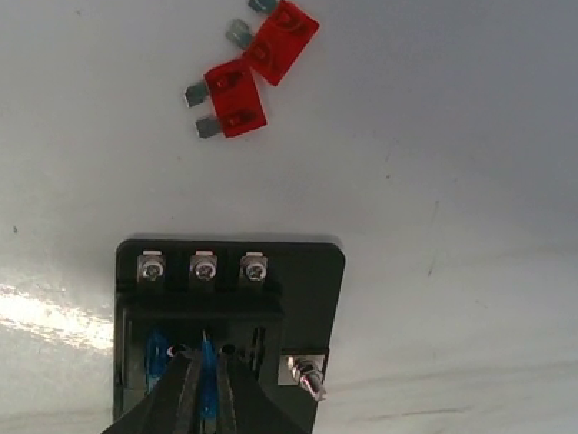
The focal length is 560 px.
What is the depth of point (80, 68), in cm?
14.3
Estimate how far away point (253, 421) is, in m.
0.095
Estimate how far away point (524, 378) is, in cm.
22.0
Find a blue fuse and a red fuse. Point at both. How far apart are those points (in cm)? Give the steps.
Blue fuse: at (155, 347), depth ~ 16.1 cm
Red fuse: at (229, 85), depth ~ 14.9 cm
Difference across the image ~ 7.4 cm
Depth difference = 16.1 - 14.9 = 1.2 cm
Straight-line distance = sqrt(difference across the image**2 + depth difference**2) = sqrt(7.4**2 + 1.2**2) = 7.5 cm
